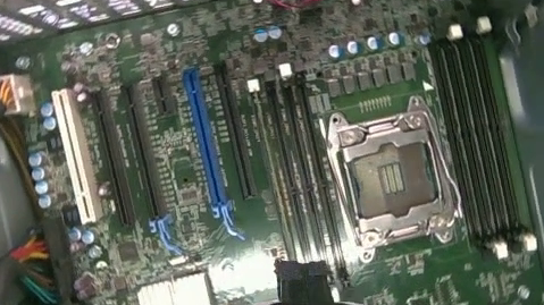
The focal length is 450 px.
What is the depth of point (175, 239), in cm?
29.8
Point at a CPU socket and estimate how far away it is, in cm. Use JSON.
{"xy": [396, 185], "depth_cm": 30.2}
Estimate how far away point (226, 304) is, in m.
0.299
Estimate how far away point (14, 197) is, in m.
0.277
